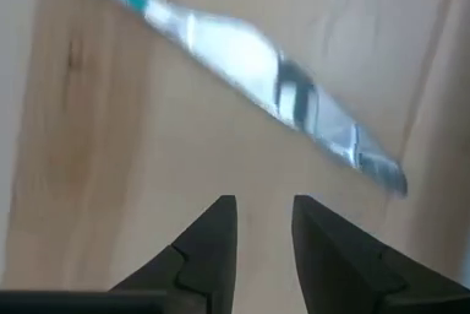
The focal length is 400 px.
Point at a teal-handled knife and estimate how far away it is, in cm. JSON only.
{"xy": [238, 53], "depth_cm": 13.2}
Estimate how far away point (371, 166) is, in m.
0.14
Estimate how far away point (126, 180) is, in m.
0.14
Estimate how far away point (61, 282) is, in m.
0.14
